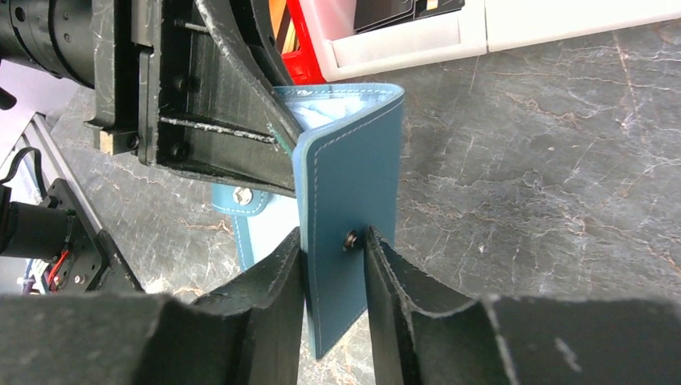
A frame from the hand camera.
point (113, 236) z-depth (centimetres) ... 40.3
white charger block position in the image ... Not in this picture.
d(point (626, 31), the short teal strap seen at (241, 202)) (centimetres) ... 25.1
closer: point (540, 207) or point (317, 315) ... point (317, 315)
